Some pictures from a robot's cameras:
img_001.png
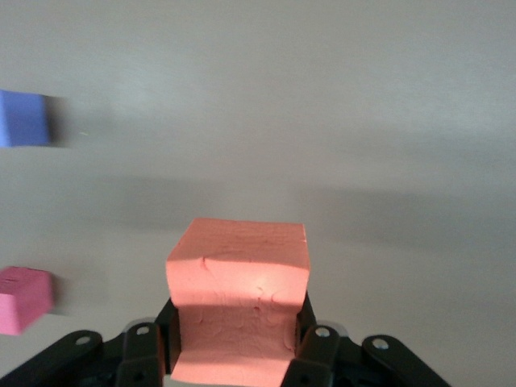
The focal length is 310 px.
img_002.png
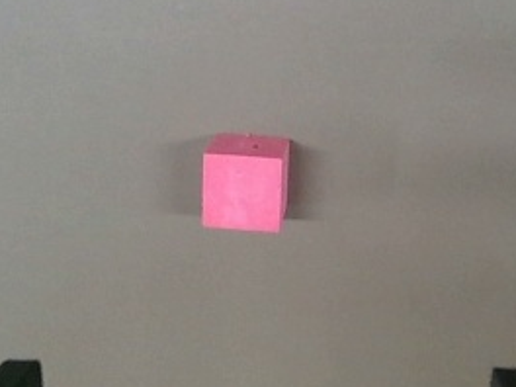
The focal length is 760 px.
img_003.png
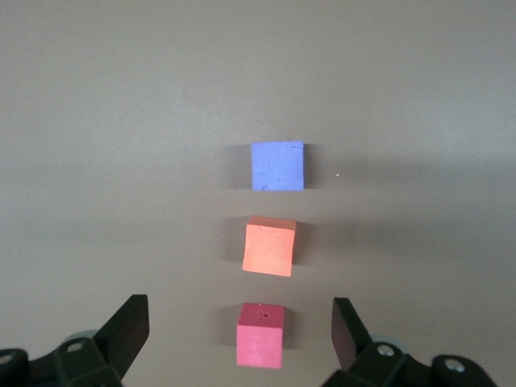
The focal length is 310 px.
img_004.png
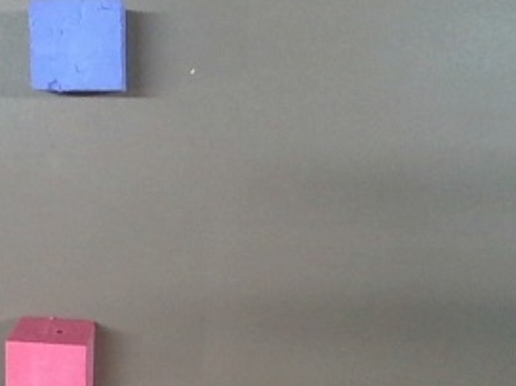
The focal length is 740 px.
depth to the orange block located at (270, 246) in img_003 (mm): 388
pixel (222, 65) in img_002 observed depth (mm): 607
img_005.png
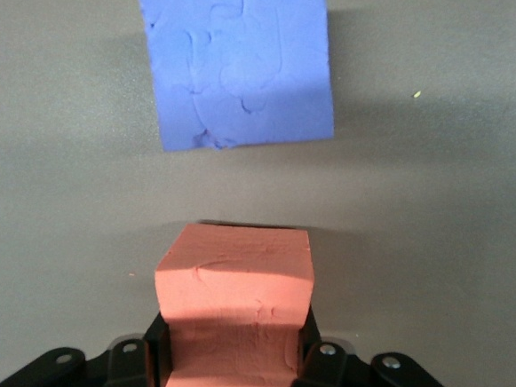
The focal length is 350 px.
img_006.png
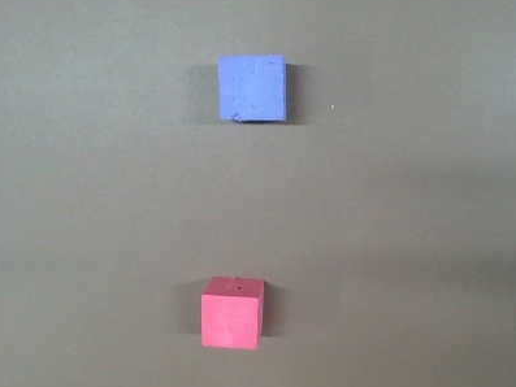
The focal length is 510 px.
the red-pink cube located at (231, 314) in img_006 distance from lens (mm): 523
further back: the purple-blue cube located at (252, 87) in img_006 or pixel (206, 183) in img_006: pixel (206, 183) in img_006
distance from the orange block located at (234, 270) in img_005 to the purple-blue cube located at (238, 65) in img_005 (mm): 72
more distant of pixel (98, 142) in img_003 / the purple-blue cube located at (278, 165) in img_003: pixel (98, 142) in img_003
